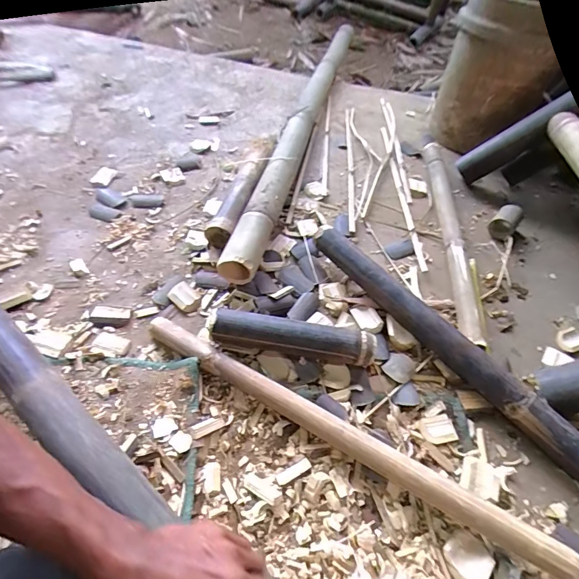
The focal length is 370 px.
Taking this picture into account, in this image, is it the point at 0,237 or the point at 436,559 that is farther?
the point at 0,237

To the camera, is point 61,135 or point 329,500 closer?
point 329,500

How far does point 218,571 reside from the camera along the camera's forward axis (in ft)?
1.052

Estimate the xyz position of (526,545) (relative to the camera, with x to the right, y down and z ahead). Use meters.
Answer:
(0.283, 0.306, 0.446)

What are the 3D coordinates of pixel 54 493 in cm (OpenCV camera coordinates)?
(-19.4, 16.8, 30.8)

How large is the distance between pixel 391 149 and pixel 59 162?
0.841 meters

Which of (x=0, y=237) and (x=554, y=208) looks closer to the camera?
(x=0, y=237)

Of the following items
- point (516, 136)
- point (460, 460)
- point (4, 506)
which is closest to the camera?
point (4, 506)

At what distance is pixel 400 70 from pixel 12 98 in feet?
5.393

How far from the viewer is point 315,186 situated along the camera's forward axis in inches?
35.86

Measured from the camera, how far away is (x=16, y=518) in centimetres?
29.1

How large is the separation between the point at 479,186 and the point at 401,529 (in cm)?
82.6

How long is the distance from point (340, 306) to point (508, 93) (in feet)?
2.342

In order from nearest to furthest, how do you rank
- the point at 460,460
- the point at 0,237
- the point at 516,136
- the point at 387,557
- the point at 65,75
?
the point at 387,557 < the point at 460,460 < the point at 0,237 < the point at 516,136 < the point at 65,75

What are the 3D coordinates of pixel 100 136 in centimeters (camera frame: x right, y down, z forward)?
(-48.8, -39.5, 96.3)

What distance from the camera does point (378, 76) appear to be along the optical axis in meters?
1.810

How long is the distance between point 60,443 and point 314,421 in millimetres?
315

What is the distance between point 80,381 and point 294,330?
333 mm

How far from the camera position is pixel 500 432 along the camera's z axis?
57.9cm

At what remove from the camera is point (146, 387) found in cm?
56.5

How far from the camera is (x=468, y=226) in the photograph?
2.848 ft

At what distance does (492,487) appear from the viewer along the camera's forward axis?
0.514 metres

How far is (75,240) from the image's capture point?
0.740 meters
